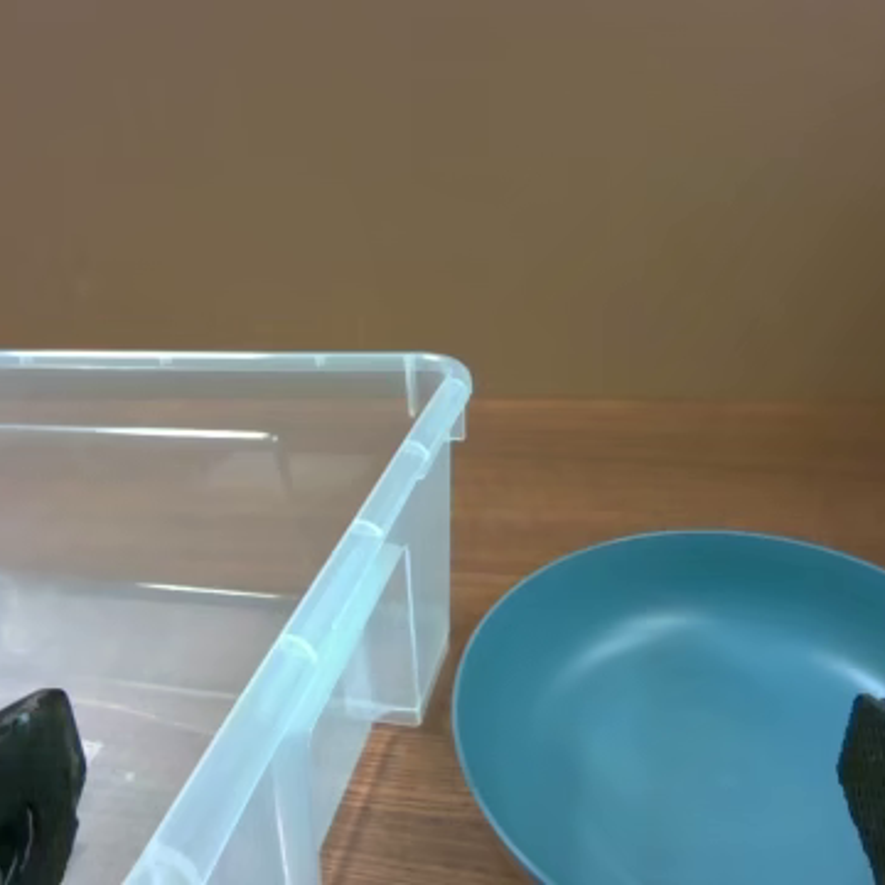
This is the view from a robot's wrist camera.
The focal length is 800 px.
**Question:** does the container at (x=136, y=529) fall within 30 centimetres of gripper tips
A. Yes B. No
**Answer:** B.

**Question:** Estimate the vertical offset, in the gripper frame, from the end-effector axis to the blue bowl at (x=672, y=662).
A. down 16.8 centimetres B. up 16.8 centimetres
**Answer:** A.

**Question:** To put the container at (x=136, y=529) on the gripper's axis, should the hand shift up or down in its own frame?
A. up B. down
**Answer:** B.

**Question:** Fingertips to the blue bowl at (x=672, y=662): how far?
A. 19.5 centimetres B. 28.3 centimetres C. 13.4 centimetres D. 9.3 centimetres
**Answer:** B.

